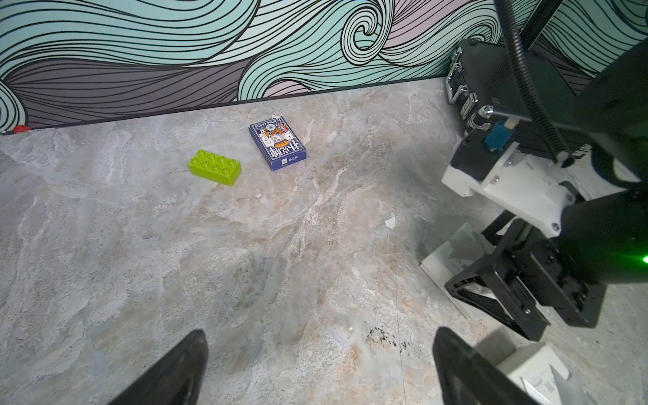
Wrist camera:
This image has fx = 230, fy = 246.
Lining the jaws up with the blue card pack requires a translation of 6cm left and 0cm up.
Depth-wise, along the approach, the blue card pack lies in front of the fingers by 29cm.
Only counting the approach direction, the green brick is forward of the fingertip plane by 25cm.
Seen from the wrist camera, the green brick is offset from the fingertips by 15cm left.
